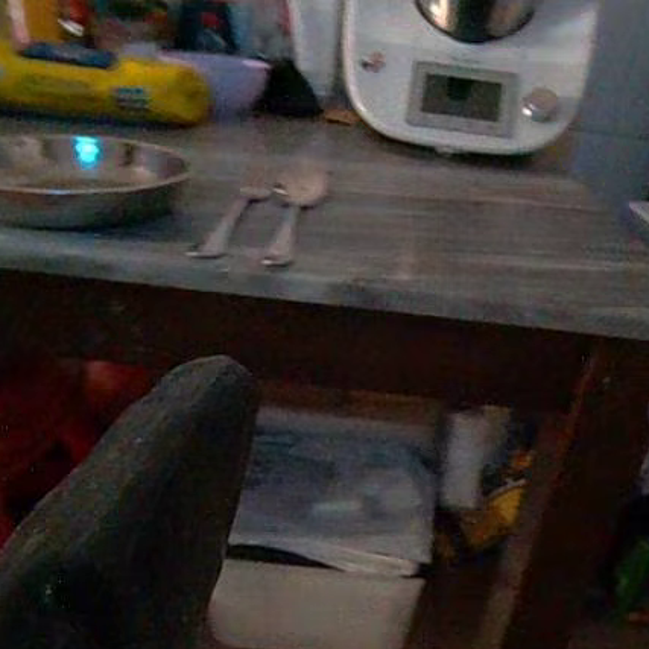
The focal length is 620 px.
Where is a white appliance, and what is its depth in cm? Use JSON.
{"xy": [496, 98], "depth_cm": 69.4}
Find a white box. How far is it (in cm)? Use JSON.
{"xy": [269, 607], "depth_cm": 87.3}
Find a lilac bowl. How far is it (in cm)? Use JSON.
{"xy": [236, 79], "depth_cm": 77.5}
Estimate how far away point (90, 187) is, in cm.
44.9
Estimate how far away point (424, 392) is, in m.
0.426
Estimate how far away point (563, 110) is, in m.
0.690
